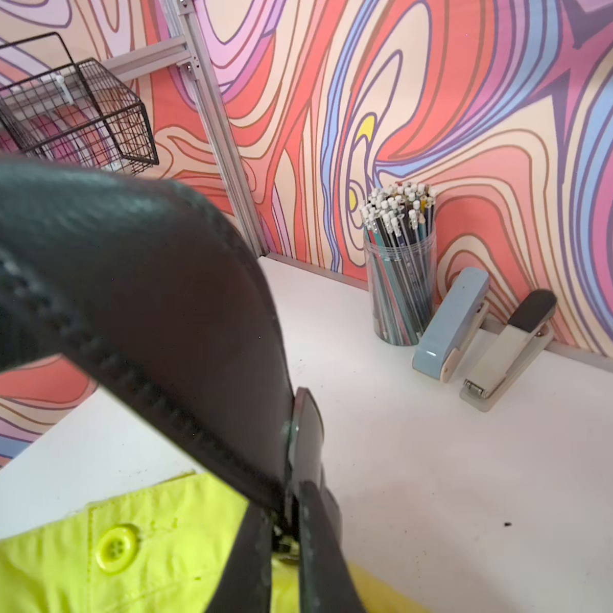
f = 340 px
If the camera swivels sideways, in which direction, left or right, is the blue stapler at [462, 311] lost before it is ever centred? Left
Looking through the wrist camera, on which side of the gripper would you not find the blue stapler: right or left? Left
